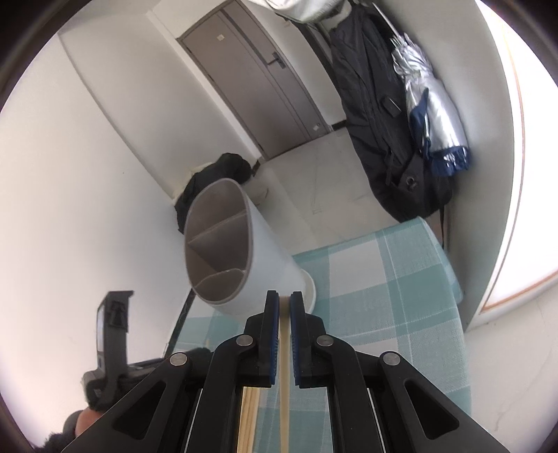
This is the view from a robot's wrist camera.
Give the depth of the surface at [197, 85] relative to the camera. Measure in centimetres. Just the number.
Answer: 173
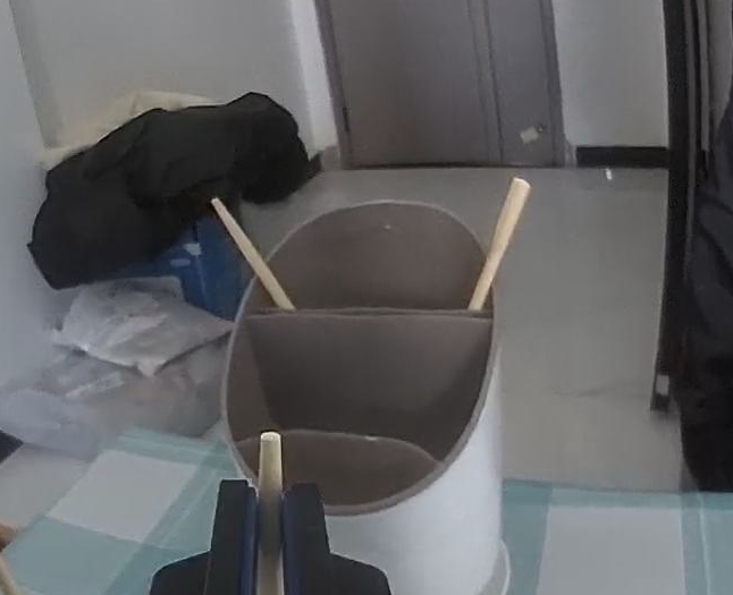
Give the depth of the surface at [60, 252] relative to the camera. Measure in centimetres. Just the number.
Answer: 114
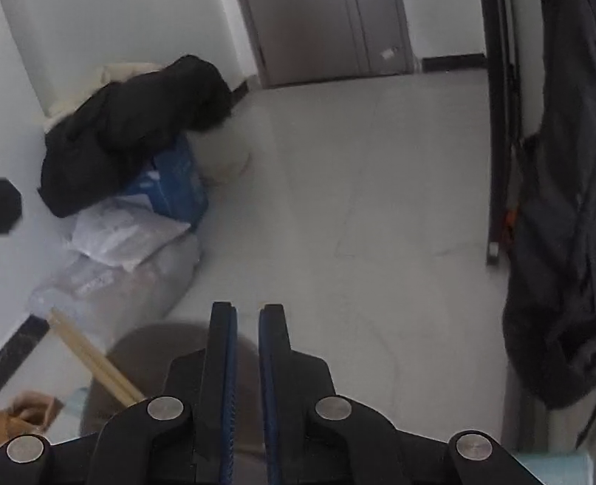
Give the depth of the surface at [400, 238] relative to the camera. Measure in centimetres. Just the number.
Answer: 118
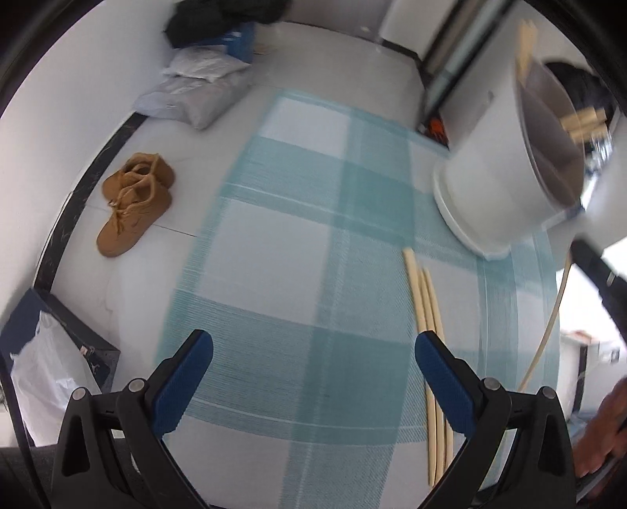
Give the depth of the surface at [293, 275] relative to the camera. Measure in centimetres. Just the number.
Answer: 15
